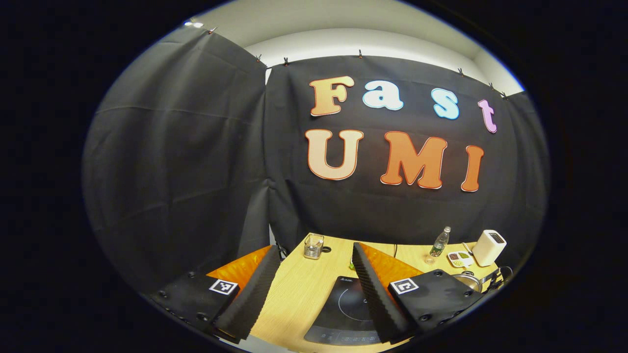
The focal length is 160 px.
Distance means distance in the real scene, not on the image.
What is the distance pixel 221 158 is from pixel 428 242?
1245 mm

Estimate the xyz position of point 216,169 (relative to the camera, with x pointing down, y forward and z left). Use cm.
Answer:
(-4.6, 59.1, 42.8)

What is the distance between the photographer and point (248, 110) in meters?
0.730

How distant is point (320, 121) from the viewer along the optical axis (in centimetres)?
85.9

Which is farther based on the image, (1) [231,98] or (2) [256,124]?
(2) [256,124]

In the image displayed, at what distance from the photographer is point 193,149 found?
468mm

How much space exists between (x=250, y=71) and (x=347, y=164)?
862 millimetres

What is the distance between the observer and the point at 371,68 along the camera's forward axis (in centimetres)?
68.3

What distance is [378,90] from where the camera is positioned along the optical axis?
70.3 centimetres

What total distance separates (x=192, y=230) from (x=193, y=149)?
1.212 feet

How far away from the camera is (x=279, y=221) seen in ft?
3.393

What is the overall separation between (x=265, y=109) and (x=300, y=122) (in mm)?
250

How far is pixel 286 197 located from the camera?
1.006 meters

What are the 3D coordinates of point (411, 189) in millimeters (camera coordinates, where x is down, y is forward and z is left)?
(62, 721, -516)

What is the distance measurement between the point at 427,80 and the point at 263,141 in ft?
3.634

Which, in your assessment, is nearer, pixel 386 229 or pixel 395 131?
pixel 395 131

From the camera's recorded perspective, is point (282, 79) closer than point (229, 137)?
No

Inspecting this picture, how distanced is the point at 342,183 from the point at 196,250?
84.2 centimetres

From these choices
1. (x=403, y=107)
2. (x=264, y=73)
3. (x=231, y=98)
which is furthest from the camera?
(x=264, y=73)

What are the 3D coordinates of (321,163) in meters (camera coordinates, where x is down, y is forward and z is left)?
(-0.098, 0.887, -0.036)

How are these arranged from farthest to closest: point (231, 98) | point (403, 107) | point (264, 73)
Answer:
point (264, 73) > point (403, 107) > point (231, 98)

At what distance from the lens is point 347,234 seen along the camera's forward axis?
90.2 cm

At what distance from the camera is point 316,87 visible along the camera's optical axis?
814 mm
